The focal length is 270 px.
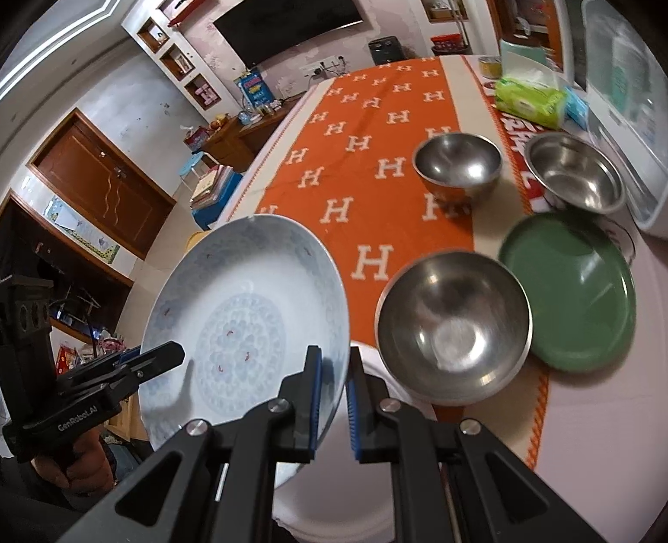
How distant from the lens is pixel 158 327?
16.8 centimetres

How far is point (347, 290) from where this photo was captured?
300mm

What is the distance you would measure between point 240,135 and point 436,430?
2.572 meters

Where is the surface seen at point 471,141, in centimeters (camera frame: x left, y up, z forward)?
(-18.0, 17.3, 28.5)

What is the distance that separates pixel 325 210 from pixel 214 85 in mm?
2523

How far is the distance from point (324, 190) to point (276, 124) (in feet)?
6.415

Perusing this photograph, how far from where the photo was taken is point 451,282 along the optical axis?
216mm

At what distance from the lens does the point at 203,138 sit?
6.792 ft

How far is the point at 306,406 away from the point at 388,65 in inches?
37.26

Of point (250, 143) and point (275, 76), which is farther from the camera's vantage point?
point (250, 143)

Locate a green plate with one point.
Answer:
(568, 290)

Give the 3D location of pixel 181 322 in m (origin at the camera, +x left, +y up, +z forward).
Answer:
(0.117, -0.038, 0.177)

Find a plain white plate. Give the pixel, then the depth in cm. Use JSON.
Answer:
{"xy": [330, 497], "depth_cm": 17.9}

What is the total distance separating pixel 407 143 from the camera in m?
0.397

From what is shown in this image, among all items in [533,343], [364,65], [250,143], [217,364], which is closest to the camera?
[217,364]

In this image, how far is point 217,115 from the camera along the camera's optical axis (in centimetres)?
217.0

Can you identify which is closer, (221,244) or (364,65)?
(221,244)

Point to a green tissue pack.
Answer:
(529, 100)

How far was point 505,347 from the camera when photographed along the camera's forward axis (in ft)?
0.544

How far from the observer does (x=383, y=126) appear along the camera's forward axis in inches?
17.81
